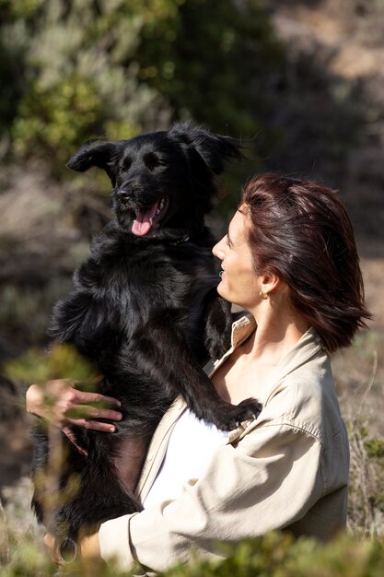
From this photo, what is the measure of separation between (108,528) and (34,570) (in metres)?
1.74

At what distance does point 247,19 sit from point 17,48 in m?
5.87

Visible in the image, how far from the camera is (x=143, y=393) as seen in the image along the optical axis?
645 cm

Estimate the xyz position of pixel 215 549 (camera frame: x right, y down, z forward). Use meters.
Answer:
(0.06, 0.70, 4.80)

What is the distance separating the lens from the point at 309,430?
15.8 ft

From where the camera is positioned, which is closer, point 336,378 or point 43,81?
point 336,378

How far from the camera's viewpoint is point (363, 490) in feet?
24.6

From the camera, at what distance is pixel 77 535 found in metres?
5.72

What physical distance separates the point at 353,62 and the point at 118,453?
2776cm

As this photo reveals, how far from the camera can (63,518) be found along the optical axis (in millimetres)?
5930

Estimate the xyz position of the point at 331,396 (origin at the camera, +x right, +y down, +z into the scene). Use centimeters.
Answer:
(40, 31, 508)

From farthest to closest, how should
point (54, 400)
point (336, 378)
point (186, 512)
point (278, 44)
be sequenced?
point (278, 44) → point (336, 378) → point (186, 512) → point (54, 400)

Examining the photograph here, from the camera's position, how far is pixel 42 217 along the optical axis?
19516 millimetres

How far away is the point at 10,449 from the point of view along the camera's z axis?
16.3 metres

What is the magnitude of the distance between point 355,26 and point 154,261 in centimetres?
2989

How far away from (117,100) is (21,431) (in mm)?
4795

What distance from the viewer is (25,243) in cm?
1942

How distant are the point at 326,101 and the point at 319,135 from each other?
1.40m

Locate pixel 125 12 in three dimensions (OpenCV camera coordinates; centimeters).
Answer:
(-77, -319, 2069)

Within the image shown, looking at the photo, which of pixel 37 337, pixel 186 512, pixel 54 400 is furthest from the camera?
pixel 37 337

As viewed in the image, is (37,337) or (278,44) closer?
(37,337)

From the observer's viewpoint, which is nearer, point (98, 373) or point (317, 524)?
point (317, 524)

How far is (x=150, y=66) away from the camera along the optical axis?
21.1 meters
